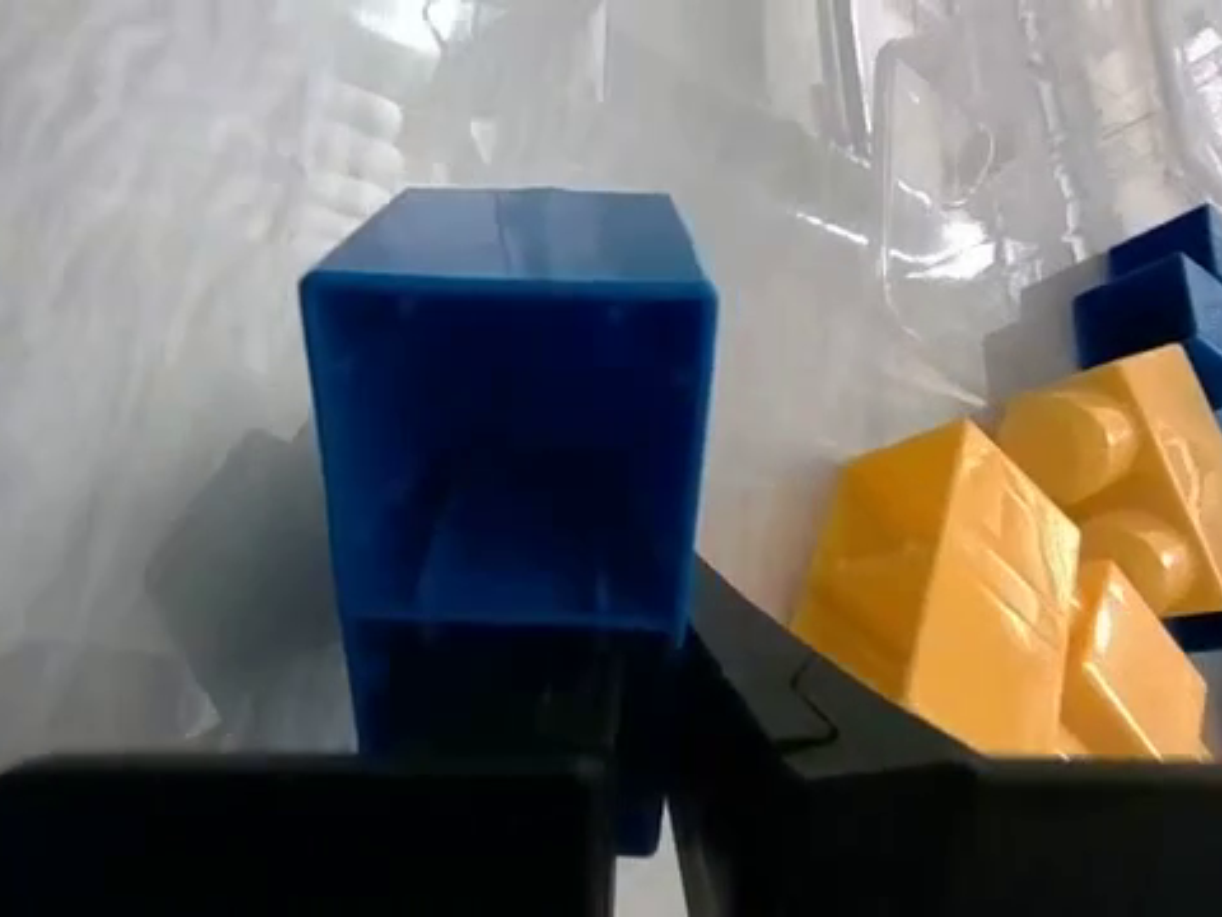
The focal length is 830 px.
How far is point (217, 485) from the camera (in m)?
0.111
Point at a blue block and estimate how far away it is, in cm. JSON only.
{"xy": [1167, 304], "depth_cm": 24.0}
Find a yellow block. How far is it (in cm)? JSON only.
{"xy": [1116, 441], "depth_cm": 19.0}
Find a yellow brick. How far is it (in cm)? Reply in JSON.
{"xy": [1131, 691], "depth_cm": 15.6}
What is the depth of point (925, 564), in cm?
14.4
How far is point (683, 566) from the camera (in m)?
0.075
